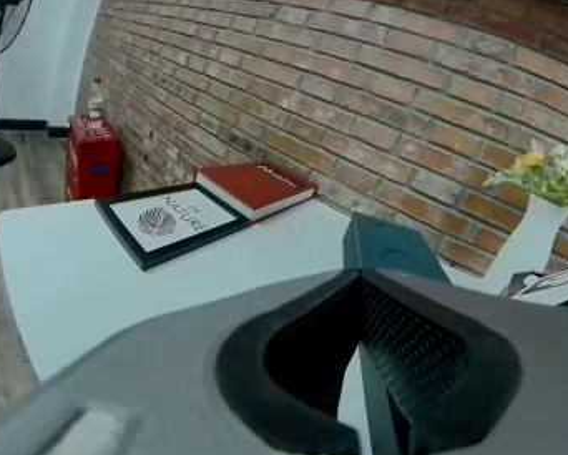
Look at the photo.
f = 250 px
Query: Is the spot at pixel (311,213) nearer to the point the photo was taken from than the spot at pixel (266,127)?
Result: yep
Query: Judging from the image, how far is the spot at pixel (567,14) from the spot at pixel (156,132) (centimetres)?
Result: 145.4 centimeters
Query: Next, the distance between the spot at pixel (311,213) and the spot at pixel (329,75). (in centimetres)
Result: 35.5 centimeters
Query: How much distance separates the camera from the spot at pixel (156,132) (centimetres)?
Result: 104.1 centimeters
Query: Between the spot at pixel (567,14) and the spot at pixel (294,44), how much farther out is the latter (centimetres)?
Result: 39.8 centimeters
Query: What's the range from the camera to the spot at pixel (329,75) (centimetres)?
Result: 55.0 centimeters
